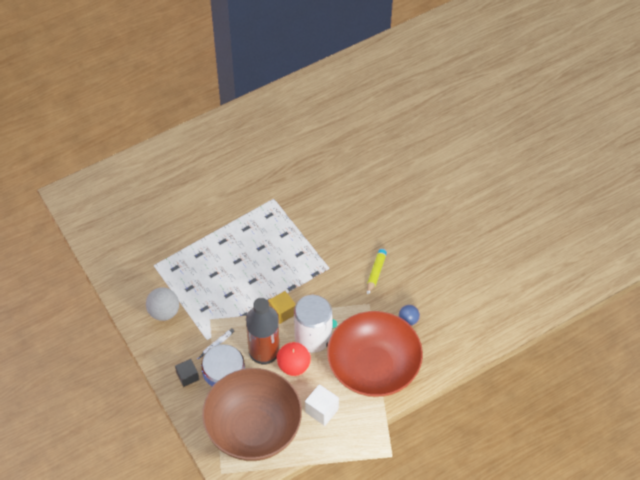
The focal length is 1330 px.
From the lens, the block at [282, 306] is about 2.65 m away.
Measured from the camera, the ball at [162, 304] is 2.63 m away.
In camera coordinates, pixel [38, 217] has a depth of 3.93 m.
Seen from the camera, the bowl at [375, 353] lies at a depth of 2.64 m.
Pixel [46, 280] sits 3.81 m from the camera.
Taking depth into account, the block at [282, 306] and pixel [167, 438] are 1.04 m apart.
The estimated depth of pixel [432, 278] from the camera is 2.74 m.
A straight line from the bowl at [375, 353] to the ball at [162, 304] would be 0.43 m long.
